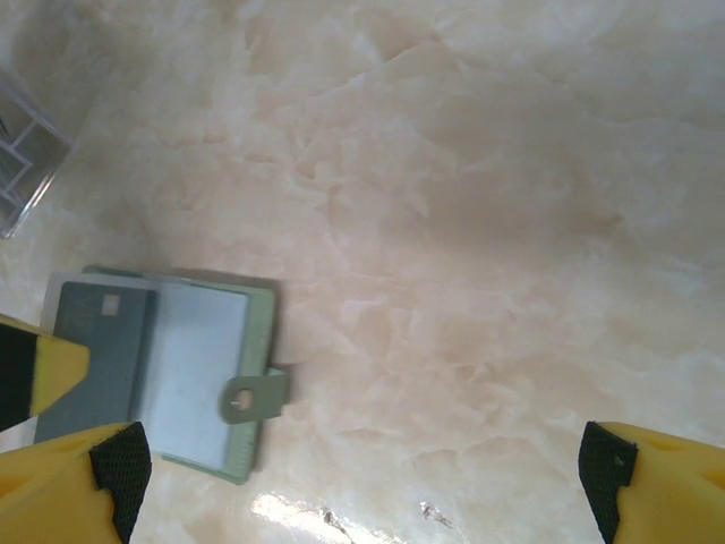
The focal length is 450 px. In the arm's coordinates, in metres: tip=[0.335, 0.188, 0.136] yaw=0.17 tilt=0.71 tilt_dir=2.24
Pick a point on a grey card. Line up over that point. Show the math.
Grey card: pixel (102, 340)
Where the gripper would land: (465, 390)
Error right in the picture ≈ -0.210 m
Error up in the picture ≈ 0.025 m
Picture right, in the arm's axes = (cos(yaw), sin(yaw)) = (cos(0.17), sin(0.17)) = (0.986, 0.169)
Picture up, in the arm's axes = (-sin(yaw), cos(yaw)) = (-0.169, 0.986)
Move = error right × picture right + error up × picture up = -0.210 × (0.986, 0.169) + 0.025 × (-0.169, 0.986) = (-0.211, -0.011) m
New position = tip + move = (0.335, 0.188) + (-0.211, -0.011) = (0.124, 0.177) m
Distance to move = √((-0.211)² + (-0.011)²) = 0.211 m
Lined up before the move (within 0.02 m)? 0.211 ≥ 0.02, so no
